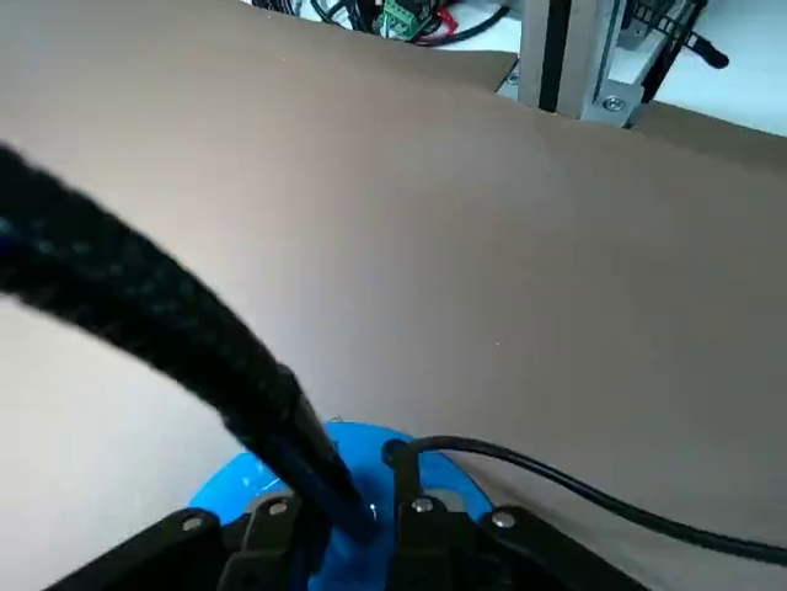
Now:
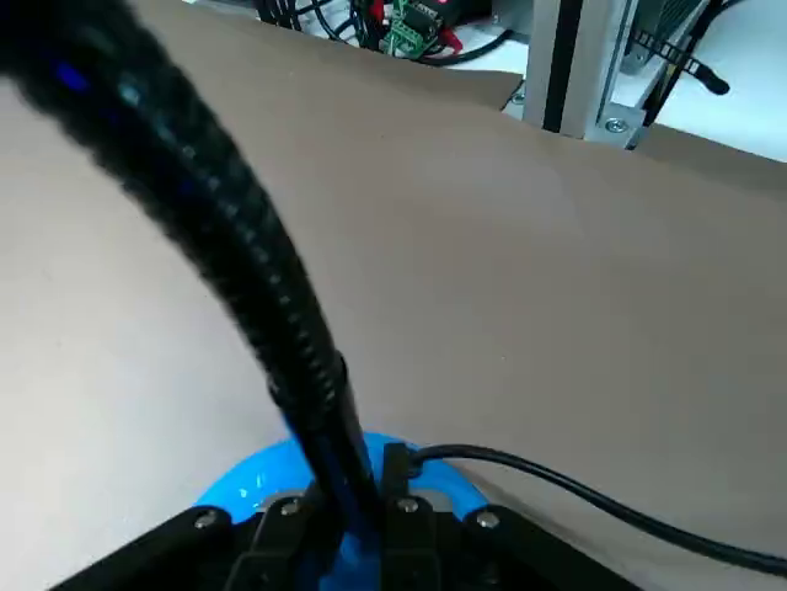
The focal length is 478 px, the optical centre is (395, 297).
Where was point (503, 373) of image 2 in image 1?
[500, 359]
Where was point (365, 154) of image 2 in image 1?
[360, 140]
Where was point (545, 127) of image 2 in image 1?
[541, 107]
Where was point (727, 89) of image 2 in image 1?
[726, 62]
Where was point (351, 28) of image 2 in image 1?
[343, 10]
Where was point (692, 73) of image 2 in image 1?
[691, 47]
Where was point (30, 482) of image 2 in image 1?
[37, 475]
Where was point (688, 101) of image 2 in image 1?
[687, 75]
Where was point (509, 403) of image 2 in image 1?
[506, 388]
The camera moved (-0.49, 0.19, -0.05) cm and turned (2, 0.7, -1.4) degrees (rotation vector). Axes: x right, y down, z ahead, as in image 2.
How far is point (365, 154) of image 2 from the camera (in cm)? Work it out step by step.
Same point in image 1: (360, 140)
Lens distortion: small
Corrected for the turn = (360, 140) rotated by (-2, -0.7, 1.4) degrees = (358, 157)
Parallax in x = 358 - 365 = -7 px, too small to triangulate
Estimated depth: about 29.5 cm
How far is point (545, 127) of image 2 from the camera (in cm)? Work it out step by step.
Same point in image 1: (541, 107)
Lens distortion: small
Corrected for the turn = (541, 107) rotated by (-2, -0.7, 1.4) degrees = (537, 130)
Parallax in x = 537 - 545 = -8 px, too small to triangulate
Estimated depth: about 27.9 cm
